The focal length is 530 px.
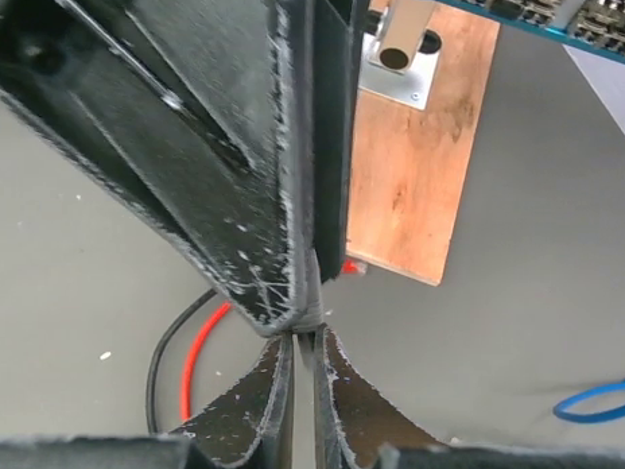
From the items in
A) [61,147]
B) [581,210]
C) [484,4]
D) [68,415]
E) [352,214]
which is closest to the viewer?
[61,147]

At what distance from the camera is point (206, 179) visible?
0.111m

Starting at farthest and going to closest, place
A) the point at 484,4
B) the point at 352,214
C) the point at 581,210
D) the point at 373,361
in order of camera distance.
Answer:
the point at 581,210 > the point at 352,214 > the point at 373,361 > the point at 484,4

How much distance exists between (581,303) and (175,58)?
49.7 cm

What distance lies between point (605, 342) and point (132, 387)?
42.7cm

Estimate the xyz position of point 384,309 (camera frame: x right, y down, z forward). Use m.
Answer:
(0.064, 0.067, 0.465)

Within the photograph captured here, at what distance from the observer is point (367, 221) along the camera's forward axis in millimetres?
485

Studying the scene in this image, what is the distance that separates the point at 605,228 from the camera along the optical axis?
53.7 centimetres

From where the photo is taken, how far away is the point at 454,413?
43.9 centimetres

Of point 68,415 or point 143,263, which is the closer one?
point 68,415

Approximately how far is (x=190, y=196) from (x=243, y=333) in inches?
13.35

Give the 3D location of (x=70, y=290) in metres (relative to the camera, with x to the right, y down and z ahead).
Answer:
(-0.198, 0.046, 0.430)

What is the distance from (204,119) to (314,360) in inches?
2.47

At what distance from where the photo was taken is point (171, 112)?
109 millimetres

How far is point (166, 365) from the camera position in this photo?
0.418 metres

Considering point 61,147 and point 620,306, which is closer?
point 61,147

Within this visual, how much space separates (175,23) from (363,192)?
15.71 inches

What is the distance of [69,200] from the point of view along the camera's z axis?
460 millimetres

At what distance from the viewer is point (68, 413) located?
0.394 m

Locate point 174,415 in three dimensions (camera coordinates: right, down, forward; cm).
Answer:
(-10.8, 14.2, 40.4)

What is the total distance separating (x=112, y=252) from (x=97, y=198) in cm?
5.3

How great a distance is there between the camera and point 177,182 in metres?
0.113

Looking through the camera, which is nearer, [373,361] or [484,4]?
[484,4]
